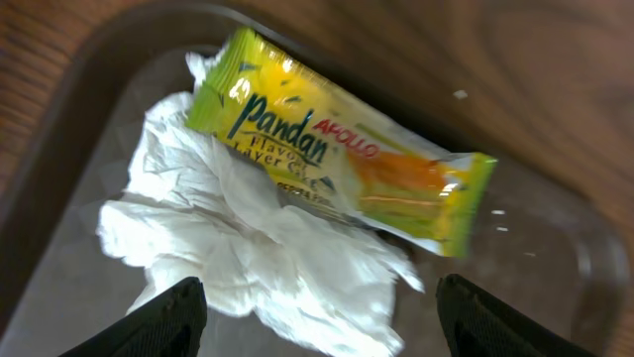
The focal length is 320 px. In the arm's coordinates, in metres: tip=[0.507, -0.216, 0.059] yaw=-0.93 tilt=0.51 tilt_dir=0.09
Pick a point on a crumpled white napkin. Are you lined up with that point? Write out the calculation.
Crumpled white napkin: pixel (249, 252)
Going straight down, the gripper lands at: (293, 263)
Error right in the picture: about -0.016 m
Error up in the picture: about 0.005 m
Picture right, in the arm's axes = (cos(yaw), sin(yaw)) = (cos(-0.93), sin(-0.93)) = (0.598, -0.802)
Picture up, in the arm's axes = (-sin(yaw), cos(yaw)) = (0.802, 0.598)
Move = error right * picture right + error up * picture up = -0.016 * (0.598, -0.802) + 0.005 * (0.802, 0.598) = (-0.006, 0.016) m
Goal = tip + move = (0.507, -0.216) + (-0.006, 0.016) = (0.501, -0.200) m
Length of the move = sqrt((-0.006)^2 + 0.016^2) = 0.017 m
Lined up (within 0.02 m)? 0.017 < 0.02, so yes
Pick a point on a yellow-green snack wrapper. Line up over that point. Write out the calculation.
Yellow-green snack wrapper: pixel (337, 149)
Going straight down, the gripper lands at: (293, 263)
Error right in the picture: about 0.023 m
Error up in the picture: about 0.046 m
Picture right, in the arm's axes = (cos(yaw), sin(yaw)) = (cos(-0.93), sin(-0.93)) = (0.598, -0.802)
Picture up, in the arm's axes = (-sin(yaw), cos(yaw)) = (0.802, 0.598)
Move = error right * picture right + error up * picture up = 0.023 * (0.598, -0.802) + 0.046 * (0.802, 0.598) = (0.051, 0.009) m
Goal = tip + move = (0.507, -0.216) + (0.051, 0.009) = (0.558, -0.207) m
Length of the move = sqrt(0.051^2 + 0.009^2) = 0.052 m
Lined up before the move (within 0.02 m)? 0.052 >= 0.02, so no
